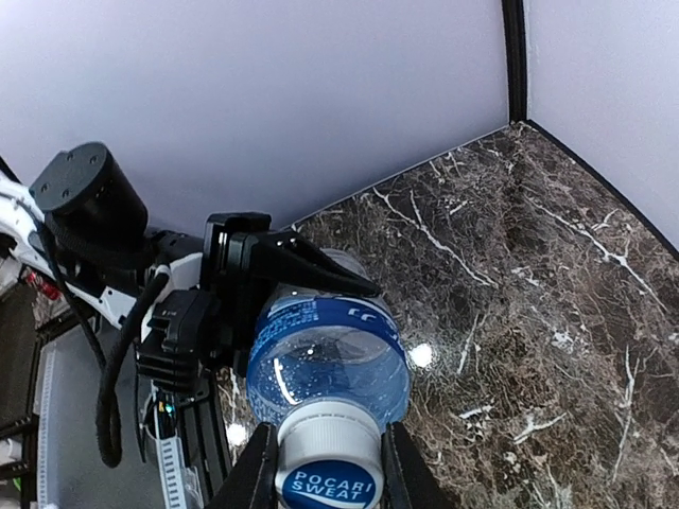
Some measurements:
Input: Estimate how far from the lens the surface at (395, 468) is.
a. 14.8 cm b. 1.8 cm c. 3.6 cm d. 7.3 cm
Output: d
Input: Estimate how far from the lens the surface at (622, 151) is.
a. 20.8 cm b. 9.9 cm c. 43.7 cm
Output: c
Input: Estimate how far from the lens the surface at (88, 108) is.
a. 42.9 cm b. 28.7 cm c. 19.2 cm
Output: a
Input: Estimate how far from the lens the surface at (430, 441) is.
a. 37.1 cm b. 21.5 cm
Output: a
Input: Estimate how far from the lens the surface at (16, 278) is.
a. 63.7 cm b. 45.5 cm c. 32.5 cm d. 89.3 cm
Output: d
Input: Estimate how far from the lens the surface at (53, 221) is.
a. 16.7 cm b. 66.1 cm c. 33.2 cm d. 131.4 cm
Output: a
